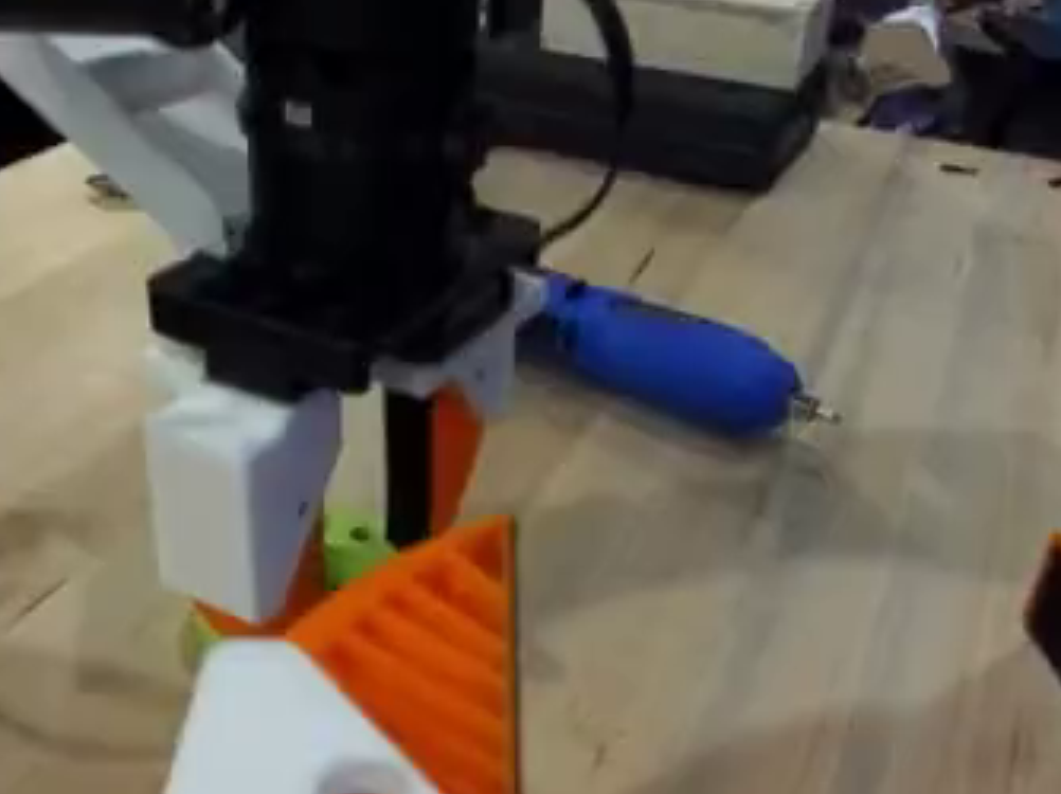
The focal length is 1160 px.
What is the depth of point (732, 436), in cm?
53.9
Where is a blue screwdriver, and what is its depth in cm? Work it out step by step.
Location: (687, 363)
Edges: (669, 413), (700, 319)
Apparent span = √((700 - 669)² + (413 - 319)²) = 99 px
Actual span ≈ 4.5 cm
Depth = focal length · actual span / apparent span = 1160 · 4.5 / 99 = 52.7 cm
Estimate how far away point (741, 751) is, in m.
0.383
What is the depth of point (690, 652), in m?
0.420
